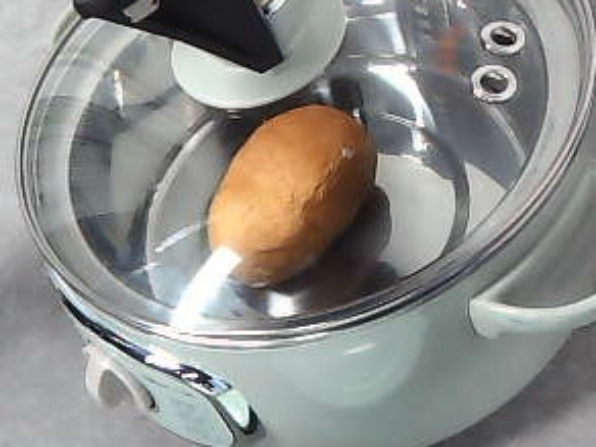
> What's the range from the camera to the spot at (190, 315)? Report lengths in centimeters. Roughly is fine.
It's roughly 35 centimeters from the lens.
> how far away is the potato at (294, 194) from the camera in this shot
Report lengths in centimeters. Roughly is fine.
It's about 41 centimeters away.
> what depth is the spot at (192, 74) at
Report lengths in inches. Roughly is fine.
It's 14 inches away.
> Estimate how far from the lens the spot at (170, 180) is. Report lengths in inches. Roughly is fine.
Estimated at 20 inches.
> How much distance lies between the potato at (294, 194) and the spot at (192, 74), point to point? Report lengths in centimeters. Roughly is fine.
It's about 7 centimeters.
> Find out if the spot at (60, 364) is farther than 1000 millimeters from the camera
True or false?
False.
